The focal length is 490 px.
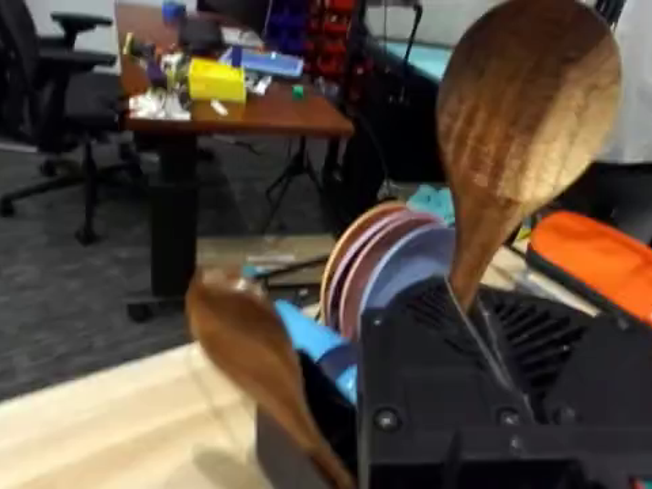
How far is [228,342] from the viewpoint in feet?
0.977

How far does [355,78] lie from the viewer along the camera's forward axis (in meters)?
2.380

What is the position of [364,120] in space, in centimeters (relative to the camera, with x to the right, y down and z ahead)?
(17.9, -57.1, 227.2)

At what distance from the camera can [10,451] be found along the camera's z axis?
429 millimetres

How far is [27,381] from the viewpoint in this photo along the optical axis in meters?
1.535

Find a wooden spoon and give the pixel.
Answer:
(519, 122)

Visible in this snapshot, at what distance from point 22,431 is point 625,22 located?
158.2 centimetres

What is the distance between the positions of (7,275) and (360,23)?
1809mm

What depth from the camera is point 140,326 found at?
179.9 centimetres

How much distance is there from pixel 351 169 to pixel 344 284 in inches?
80.86

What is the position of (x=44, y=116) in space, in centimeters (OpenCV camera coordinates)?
(-101.8, -46.4, 185.5)

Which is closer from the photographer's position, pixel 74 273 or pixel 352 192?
pixel 74 273

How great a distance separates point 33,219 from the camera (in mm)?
2249

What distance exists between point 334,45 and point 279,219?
1147 mm

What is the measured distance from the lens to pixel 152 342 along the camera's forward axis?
5.721ft

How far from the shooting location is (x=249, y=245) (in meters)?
2.144

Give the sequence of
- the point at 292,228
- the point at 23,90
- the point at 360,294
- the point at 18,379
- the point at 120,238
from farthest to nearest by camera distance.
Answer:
the point at 292,228 → the point at 120,238 → the point at 23,90 → the point at 18,379 → the point at 360,294

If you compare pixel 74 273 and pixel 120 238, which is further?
pixel 120 238
